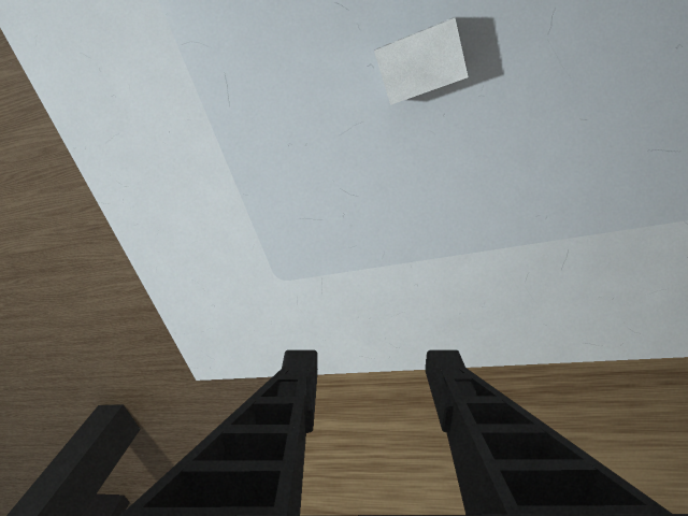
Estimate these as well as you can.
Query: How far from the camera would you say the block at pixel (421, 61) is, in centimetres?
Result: 28
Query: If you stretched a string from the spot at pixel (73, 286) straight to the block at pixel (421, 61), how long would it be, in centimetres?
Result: 174
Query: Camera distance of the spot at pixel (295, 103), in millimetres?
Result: 325
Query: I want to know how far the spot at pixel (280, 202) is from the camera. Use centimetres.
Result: 37
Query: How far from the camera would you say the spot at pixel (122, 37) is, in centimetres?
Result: 32
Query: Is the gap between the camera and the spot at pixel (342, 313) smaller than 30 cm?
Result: nope
